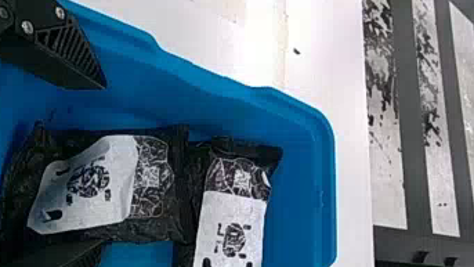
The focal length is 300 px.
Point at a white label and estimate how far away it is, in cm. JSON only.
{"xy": [102, 187], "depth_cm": 17.8}
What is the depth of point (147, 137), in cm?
20.6
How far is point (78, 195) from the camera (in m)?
0.17
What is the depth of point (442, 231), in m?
2.05
